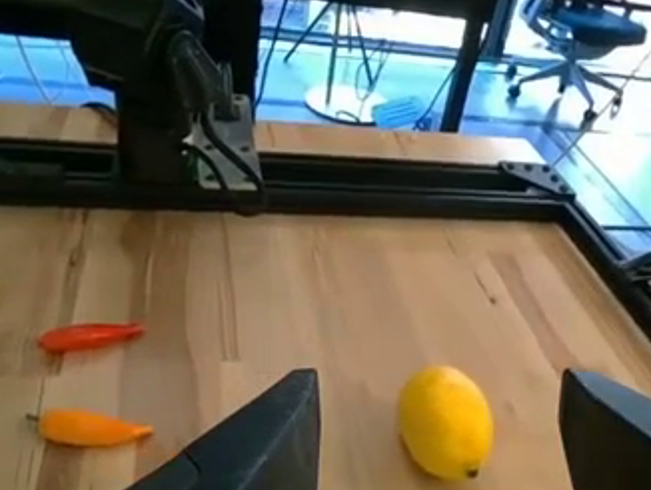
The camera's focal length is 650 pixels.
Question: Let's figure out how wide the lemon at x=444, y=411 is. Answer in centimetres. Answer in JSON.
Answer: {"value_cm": 5.0}

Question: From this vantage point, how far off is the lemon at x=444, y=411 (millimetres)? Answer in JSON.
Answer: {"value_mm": 341}

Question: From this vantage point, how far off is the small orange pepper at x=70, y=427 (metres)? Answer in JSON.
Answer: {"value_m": 0.326}

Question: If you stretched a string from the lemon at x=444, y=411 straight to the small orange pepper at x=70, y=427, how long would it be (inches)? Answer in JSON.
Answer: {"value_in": 7.5}

